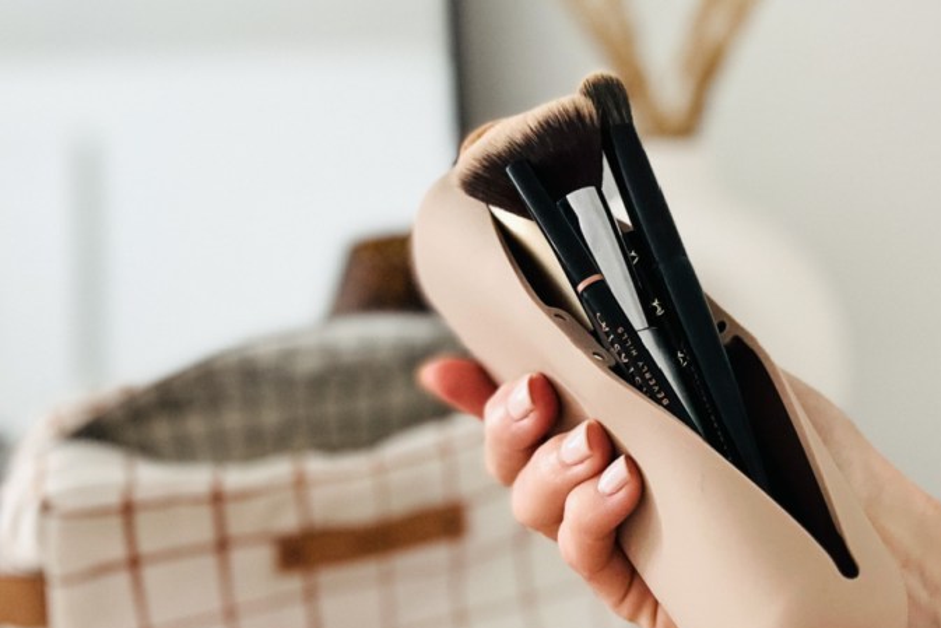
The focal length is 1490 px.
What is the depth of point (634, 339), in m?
0.420
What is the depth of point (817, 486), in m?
0.407
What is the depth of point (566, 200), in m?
0.434
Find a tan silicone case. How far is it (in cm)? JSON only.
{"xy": [698, 494], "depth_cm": 39.1}
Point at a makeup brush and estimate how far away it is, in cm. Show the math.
Pixel: (673, 262)
Opposite edges: (594, 74), (765, 488)
Size in pixels = √((765 − 594)² + (488 − 74)²) = 448 px
True size ≈ 12.5 cm
Distance from the camera = focal length × true size / size in pixels = 1490 × 12.5 / 448 = 41.6 cm
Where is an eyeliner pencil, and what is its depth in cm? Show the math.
Pixel: (594, 294)
Opposite edges: (513, 162), (690, 425)
Size in pixels = √((690 − 513)² + (425 − 162)²) = 317 px
True size ≈ 8.9 cm
Distance from the camera = focal length × true size / size in pixels = 1490 × 8.9 / 317 = 41.8 cm
